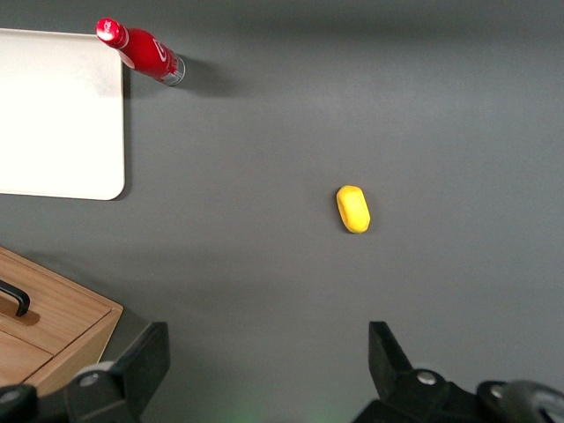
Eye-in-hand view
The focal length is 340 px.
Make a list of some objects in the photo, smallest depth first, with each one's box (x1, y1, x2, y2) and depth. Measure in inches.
1. red bottle: [96, 18, 185, 85]; 16.5 in
2. wooden drawer cabinet: [0, 248, 122, 395]; 20.2 in
3. yellow soap bar: [337, 185, 370, 234]; 21.4 in
4. white rectangular board: [0, 28, 124, 200]; 22.2 in

